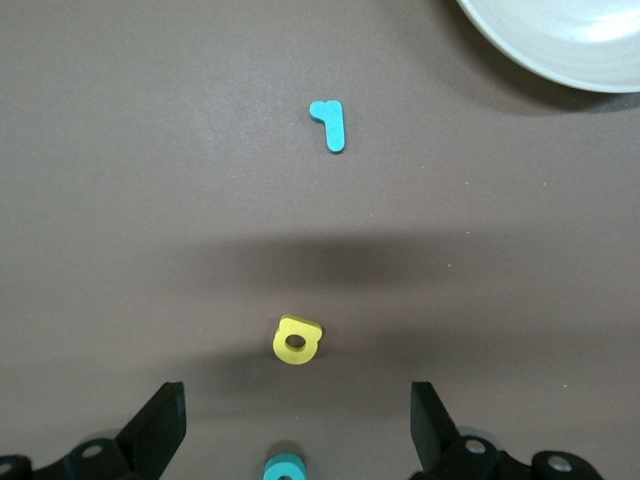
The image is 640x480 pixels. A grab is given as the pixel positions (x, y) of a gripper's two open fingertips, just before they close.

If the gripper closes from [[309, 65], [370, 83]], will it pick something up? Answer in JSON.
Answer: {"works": false, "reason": "misses"}

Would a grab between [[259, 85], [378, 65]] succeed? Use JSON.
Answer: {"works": false, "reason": "misses"}

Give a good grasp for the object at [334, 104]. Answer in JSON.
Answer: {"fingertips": [[327, 166], [332, 85]]}

